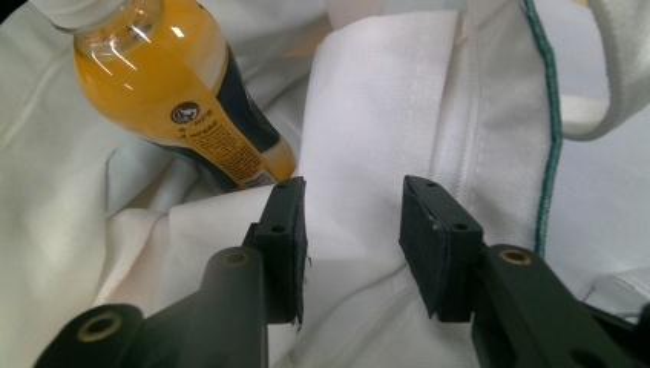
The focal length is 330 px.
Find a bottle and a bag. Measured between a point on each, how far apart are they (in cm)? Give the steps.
Bottle: at (154, 60), depth ~ 11.5 cm
Bag: at (430, 103), depth ~ 11.6 cm
Difference across the image ~ 9.7 cm
Depth difference = 11.6 - 11.5 = 0.1 cm
Distance = sqrt(difference across the image**2 + depth difference**2) = sqrt(9.7**2 + 0.1**2) = 9.7 cm
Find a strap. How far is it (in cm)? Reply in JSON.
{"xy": [630, 34], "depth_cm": 7.7}
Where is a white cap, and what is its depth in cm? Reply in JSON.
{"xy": [77, 19], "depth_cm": 9.9}
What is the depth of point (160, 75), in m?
0.12
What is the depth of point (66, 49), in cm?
20.6
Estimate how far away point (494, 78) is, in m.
0.10
